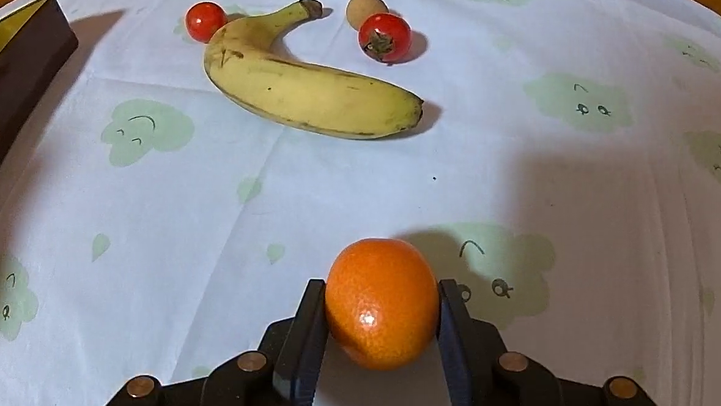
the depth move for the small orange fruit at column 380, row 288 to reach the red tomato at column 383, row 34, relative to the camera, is farther
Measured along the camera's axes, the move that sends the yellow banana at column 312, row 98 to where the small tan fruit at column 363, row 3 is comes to 0.7 inches right, 2.7 inches up and 1.9 inches forward.
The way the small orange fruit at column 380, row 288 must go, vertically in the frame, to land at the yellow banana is up.
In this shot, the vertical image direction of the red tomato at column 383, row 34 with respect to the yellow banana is up.
